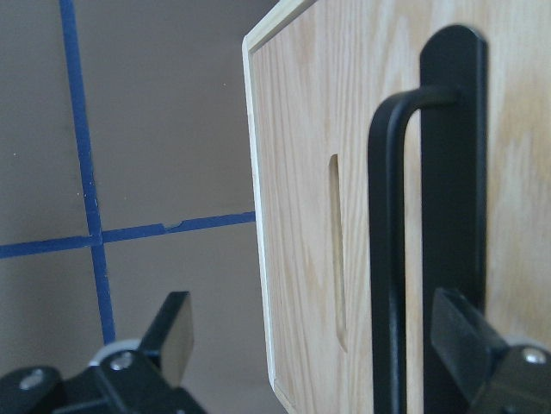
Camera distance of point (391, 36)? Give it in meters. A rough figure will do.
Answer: 0.18
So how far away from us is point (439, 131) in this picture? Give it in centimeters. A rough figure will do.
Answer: 16
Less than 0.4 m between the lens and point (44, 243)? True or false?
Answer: true
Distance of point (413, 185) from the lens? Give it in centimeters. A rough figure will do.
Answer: 18
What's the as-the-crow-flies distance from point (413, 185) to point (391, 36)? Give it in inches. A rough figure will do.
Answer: 3
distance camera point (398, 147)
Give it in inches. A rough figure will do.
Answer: 6
